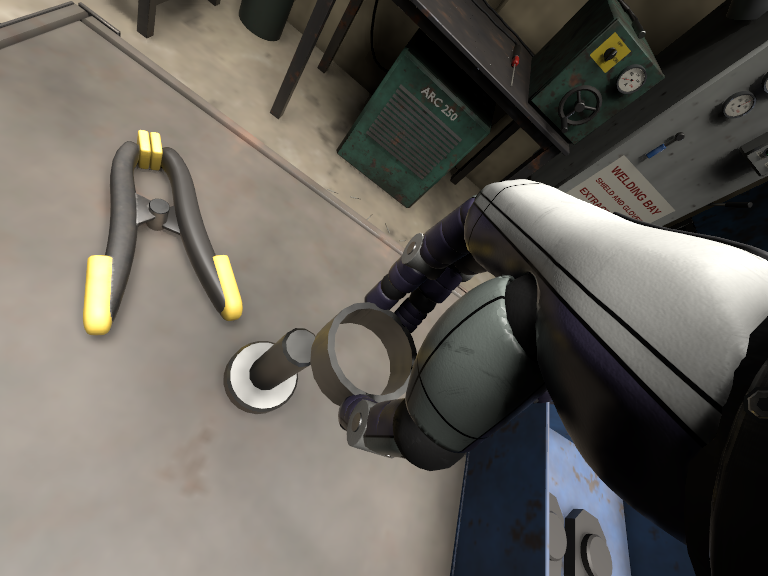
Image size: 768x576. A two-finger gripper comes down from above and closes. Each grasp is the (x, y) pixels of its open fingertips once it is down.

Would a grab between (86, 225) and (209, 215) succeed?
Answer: Yes

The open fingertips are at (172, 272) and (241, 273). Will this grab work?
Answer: Yes

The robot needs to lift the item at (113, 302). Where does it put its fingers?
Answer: [[87, 230], [216, 233]]

